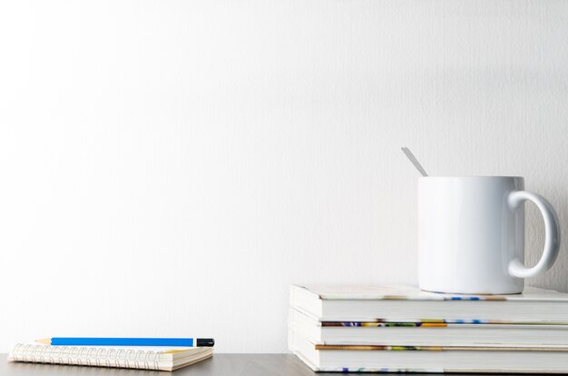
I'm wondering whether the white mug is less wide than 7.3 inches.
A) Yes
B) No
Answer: A)
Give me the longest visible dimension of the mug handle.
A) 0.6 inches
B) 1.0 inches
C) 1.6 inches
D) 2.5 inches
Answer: D)
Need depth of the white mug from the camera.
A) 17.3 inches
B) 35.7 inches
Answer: B)
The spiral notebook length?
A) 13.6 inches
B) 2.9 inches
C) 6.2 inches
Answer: C)
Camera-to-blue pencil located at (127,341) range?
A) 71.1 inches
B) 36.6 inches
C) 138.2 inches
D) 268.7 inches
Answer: B)
